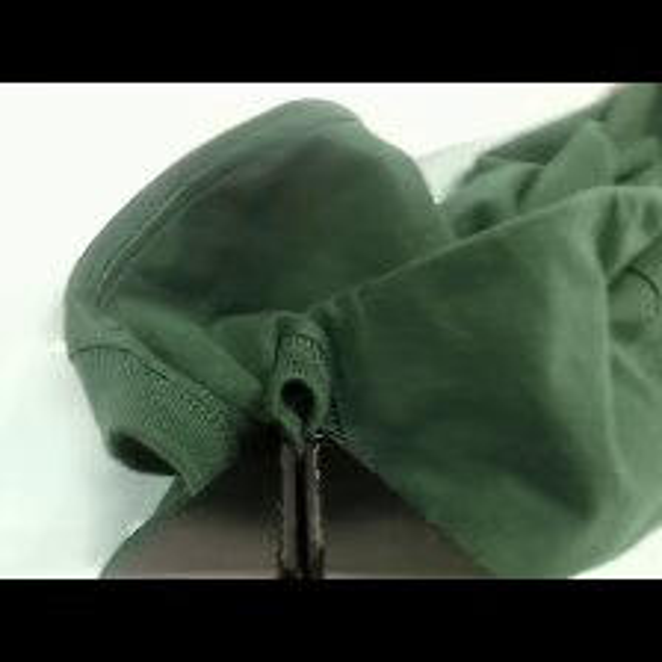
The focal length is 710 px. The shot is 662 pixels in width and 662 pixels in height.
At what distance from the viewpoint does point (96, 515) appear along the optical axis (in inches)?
7.52

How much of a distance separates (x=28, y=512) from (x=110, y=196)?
0.084m

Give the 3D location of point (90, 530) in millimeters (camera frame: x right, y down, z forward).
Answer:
(-59, 51, 191)

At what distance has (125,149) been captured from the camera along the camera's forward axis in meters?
0.182

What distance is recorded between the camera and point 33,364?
0.178 m

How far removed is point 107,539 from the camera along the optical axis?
0.635ft

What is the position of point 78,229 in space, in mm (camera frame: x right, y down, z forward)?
(-58, -29, 179)

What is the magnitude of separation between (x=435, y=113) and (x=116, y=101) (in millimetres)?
103

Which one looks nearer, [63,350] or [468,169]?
[63,350]

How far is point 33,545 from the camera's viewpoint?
0.184 metres

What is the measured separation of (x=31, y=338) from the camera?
0.581 ft

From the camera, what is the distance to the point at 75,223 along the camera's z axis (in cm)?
17.9

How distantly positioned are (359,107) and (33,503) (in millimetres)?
146

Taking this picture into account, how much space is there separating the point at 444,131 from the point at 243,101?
7.2 cm

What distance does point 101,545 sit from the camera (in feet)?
0.633

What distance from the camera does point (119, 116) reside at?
0.181 m

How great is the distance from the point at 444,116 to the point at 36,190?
0.427 ft

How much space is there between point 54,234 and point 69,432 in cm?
5.1

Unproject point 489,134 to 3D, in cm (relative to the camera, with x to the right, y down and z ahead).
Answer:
(6.1, -7.1, 24.2)

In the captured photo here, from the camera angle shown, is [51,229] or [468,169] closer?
[51,229]
